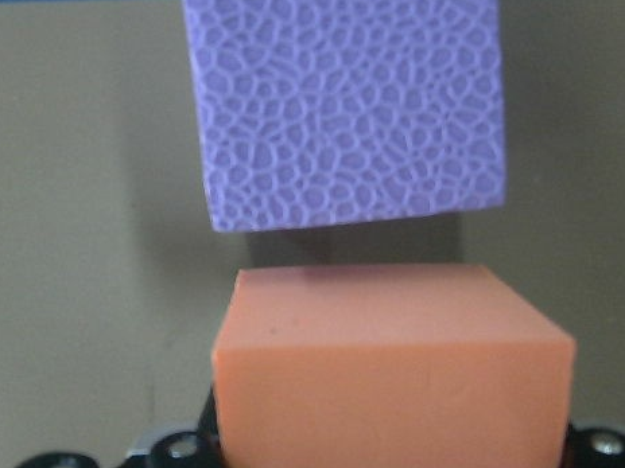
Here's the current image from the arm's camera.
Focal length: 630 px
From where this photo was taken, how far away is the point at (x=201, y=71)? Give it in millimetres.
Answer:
119mm or so.
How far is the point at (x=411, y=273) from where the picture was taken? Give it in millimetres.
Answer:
It's about 166mm away.
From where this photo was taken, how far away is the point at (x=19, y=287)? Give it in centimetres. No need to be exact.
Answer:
The point at (x=19, y=287) sits about 19cm away.
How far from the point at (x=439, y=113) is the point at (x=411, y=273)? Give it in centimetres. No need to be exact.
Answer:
Close to 6cm.
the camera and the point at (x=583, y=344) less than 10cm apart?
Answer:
No
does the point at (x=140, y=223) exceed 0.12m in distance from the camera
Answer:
Yes
